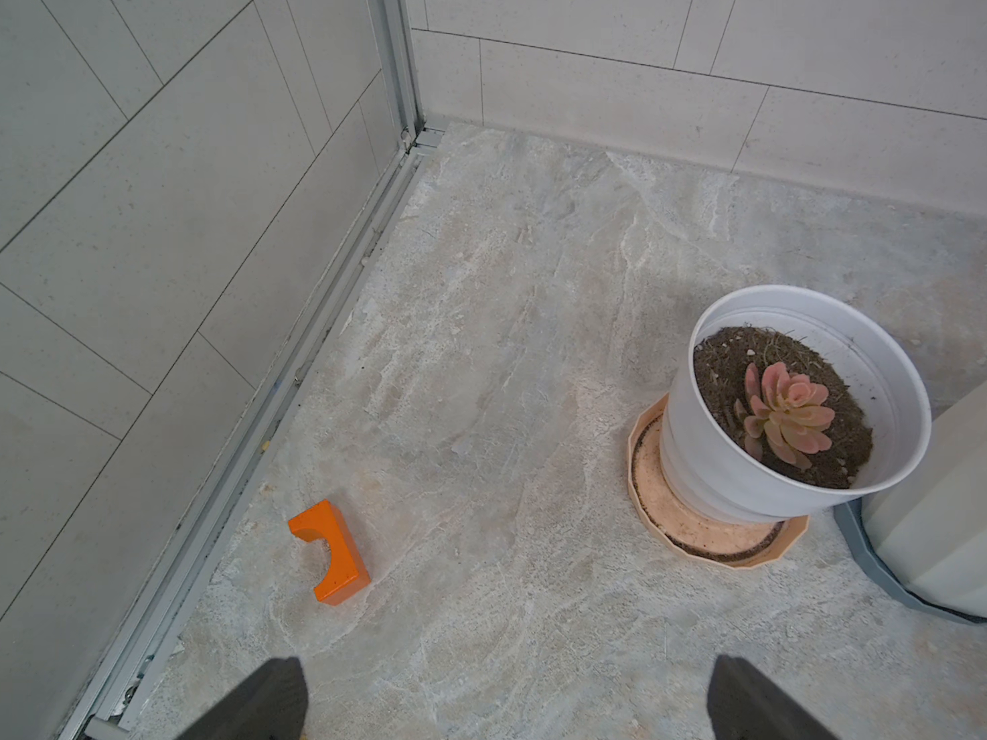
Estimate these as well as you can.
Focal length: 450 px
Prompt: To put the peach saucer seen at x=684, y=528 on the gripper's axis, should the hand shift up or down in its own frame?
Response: down

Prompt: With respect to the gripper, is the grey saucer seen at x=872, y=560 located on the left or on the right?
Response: right

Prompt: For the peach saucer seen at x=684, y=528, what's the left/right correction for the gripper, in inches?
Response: 5.2 in right

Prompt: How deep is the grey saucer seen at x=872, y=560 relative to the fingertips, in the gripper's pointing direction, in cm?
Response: approximately 17.5 cm

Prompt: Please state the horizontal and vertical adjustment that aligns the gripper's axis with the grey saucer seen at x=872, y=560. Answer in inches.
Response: 10.0 in right, then 5.4 in down

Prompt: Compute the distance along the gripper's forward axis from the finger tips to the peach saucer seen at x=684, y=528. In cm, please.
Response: approximately 20.1 cm

